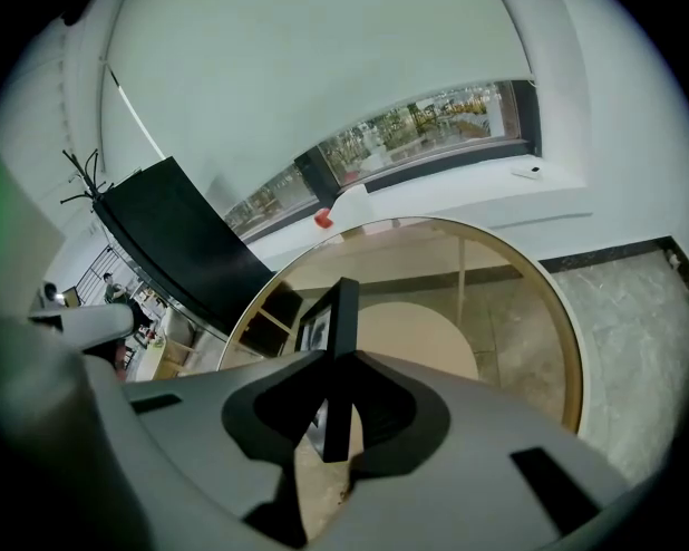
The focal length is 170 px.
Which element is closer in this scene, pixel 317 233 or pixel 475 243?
pixel 475 243

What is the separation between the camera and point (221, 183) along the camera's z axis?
726 mm

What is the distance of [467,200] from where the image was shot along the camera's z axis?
0.377 metres

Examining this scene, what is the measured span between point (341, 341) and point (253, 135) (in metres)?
0.820

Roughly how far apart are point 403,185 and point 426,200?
0.186 metres

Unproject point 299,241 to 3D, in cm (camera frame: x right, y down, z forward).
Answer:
(-19.9, -14.9, 71.8)

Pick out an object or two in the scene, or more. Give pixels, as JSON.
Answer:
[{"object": "table", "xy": [512, 321]}]

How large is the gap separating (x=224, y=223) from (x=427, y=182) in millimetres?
883

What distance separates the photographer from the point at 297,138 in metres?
0.506

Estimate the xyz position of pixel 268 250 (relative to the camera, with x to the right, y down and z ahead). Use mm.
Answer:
(-415, -135, 865)

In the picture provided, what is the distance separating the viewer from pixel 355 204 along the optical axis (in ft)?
1.783

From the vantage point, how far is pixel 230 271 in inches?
26.81

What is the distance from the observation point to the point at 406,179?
2.010 feet

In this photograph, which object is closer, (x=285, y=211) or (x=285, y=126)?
(x=285, y=126)

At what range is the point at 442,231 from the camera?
0.296 m

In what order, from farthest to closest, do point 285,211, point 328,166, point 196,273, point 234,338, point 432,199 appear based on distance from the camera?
point 285,211
point 328,166
point 196,273
point 432,199
point 234,338

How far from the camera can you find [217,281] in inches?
24.49

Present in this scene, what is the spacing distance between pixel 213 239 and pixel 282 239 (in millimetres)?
343
